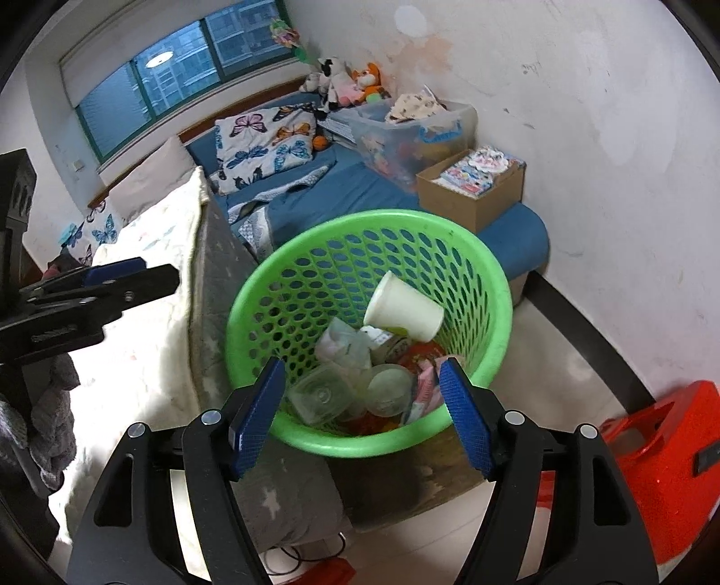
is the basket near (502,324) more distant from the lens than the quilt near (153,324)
Nope.
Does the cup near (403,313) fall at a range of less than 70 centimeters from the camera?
Yep.
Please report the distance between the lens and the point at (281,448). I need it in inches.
9.8 inches.
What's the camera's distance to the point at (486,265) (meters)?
0.236 meters.
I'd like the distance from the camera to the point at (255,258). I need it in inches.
34.3 inches.
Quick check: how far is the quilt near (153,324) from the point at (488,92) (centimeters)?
93.2 centimeters.
